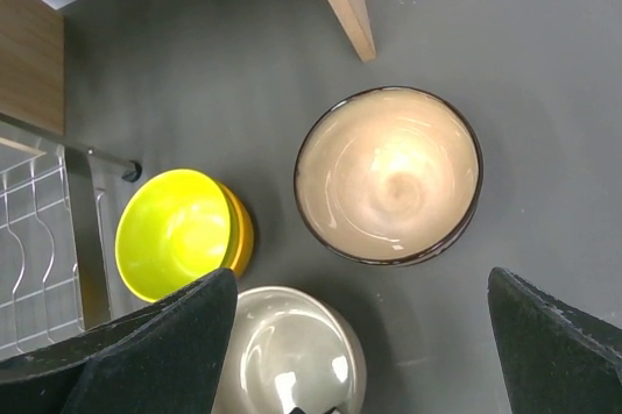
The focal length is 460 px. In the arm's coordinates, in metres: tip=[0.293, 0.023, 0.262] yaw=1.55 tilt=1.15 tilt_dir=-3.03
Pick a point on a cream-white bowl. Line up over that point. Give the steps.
Cream-white bowl: at (389, 168)
Spot straight below the gripper: (449, 314)
Gap right in the image ≈ -0.035 m
Gap up in the image ≈ 0.112 m
Image right, in the arm's axes = (cos(yaw), sin(yaw)) = (cos(1.55), sin(1.55)) = (0.021, 1.000)
Image up, in the arm's axes = (-sin(yaw), cos(yaw)) = (-1.000, 0.021)
Move = gap right × image right + gap up × image up = -0.035 × (0.021, 1.000) + 0.112 × (-1.000, 0.021) = (-0.113, -0.033) m
Target = tip + move = (0.293, 0.023) + (-0.113, -0.033) = (0.180, -0.010) m
Length of the move = √((-0.113)² + (-0.033)²) = 0.118 m
Lined up already (within 0.02 m)? 0.118 ≥ 0.02, so no
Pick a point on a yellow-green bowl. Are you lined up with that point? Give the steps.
Yellow-green bowl: at (175, 223)
Spot straight below the gripper: (449, 314)
Gap right in the image ≈ -0.241 m
Gap up in the image ≈ 0.082 m
Image right, in the arm's axes = (cos(yaw), sin(yaw)) = (cos(1.55), sin(1.55)) = (0.021, 1.000)
Image up, in the arm's axes = (-sin(yaw), cos(yaw)) = (-1.000, 0.021)
Move = gap right × image right + gap up × image up = -0.241 × (0.021, 1.000) + 0.082 × (-1.000, 0.021) = (-0.087, -0.239) m
Target = tip + move = (0.293, 0.023) + (-0.087, -0.239) = (0.206, -0.216) m
Length of the move = √((-0.087)² + (-0.239)²) = 0.254 m
Lined up (within 0.02 m)? 0.254 ≥ 0.02, so no
